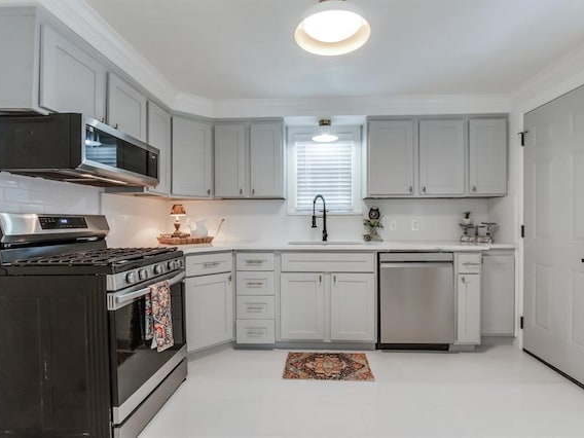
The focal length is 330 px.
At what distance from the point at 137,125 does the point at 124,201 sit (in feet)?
2.16

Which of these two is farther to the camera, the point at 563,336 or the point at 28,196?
the point at 563,336

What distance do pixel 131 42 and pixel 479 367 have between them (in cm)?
355

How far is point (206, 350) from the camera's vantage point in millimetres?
2955

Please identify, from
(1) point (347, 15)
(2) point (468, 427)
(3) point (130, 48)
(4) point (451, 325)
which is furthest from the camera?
(4) point (451, 325)

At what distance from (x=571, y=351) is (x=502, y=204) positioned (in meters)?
1.39

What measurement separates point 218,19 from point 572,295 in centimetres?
305

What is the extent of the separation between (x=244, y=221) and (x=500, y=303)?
2.64 metres

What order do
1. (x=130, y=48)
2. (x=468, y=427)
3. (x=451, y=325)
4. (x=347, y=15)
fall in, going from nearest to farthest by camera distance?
(x=347, y=15) → (x=468, y=427) → (x=130, y=48) → (x=451, y=325)

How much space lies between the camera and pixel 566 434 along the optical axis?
1.74 m

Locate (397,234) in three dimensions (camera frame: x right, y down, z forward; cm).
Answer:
(114, 17, 347)

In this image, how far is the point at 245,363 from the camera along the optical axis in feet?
8.99

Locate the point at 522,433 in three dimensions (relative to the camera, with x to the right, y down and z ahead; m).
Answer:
(1.29, 1.19, 1.76)

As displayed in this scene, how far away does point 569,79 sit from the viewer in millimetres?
2323

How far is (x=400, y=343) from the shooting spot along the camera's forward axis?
287 centimetres

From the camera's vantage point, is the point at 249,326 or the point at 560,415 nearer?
the point at 560,415

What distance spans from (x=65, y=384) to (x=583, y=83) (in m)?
3.65

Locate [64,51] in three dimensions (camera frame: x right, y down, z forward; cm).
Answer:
(-123, -91, 182)

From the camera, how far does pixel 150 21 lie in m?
1.99

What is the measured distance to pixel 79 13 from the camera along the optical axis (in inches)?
72.9

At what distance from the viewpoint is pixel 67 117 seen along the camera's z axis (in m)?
1.71

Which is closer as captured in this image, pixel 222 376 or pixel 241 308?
pixel 222 376

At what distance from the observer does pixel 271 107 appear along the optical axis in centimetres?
324
